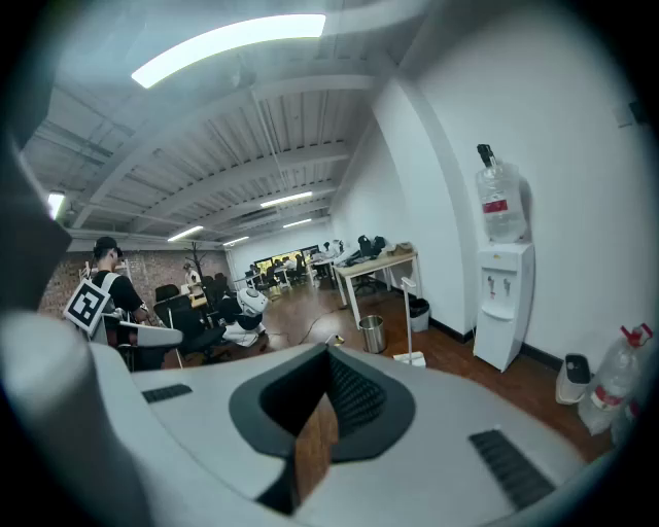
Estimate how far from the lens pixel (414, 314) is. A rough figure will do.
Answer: 142 centimeters from the camera.
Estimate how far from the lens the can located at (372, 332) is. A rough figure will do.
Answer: 132 centimeters from the camera.
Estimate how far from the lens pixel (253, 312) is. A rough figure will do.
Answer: 193 centimeters from the camera.
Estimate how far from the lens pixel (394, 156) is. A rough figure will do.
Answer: 137 centimeters from the camera.
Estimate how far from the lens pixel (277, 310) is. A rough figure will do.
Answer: 335 centimeters from the camera.
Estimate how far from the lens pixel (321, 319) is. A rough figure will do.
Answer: 240 centimeters from the camera.
